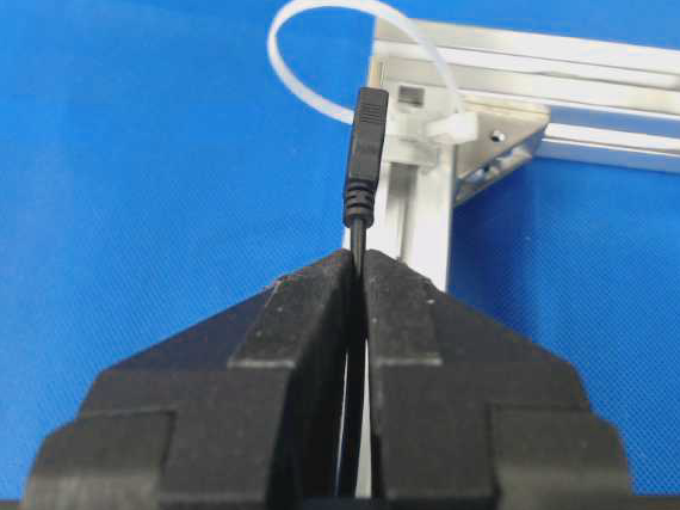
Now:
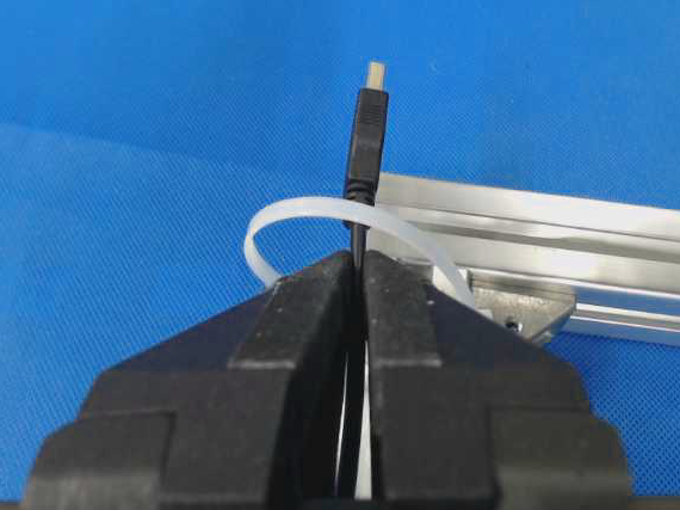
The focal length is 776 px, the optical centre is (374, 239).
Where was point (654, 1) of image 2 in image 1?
out of view
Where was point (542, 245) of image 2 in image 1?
[524, 73]
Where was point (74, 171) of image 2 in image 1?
[107, 28]
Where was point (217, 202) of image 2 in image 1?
[236, 54]
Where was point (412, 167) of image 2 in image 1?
hidden
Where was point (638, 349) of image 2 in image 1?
[610, 174]
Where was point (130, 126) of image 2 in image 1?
out of view
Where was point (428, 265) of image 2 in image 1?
[424, 88]
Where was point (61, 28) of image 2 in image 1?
out of view
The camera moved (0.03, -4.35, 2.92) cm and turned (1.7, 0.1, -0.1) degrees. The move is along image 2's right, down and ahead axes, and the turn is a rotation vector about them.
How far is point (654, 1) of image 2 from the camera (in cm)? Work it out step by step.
Same point in image 1: out of view, so can't triangulate
Estimated depth ≈ 28.5 cm
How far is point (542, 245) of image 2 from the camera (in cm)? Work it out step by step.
Same point in image 1: (524, 73)
Lens distortion: small
Corrected for the turn = (524, 73) rotated by (-1.7, -0.1, 0.1) degrees = (522, 97)
Disparity in y = 97 − 245 = -148 px
Pixels from centre = 97 − 239 = -142 px
Depth = (focal length × move down − pixels from centre × move ahead) ÷ disparity = (776 × (-4.35) − (-142) × 2.92) ÷ (-148) = (-3375.6 − (-414.64)) ÷ (-148) = -2960.96 ÷ (-148) = 20.0 cm
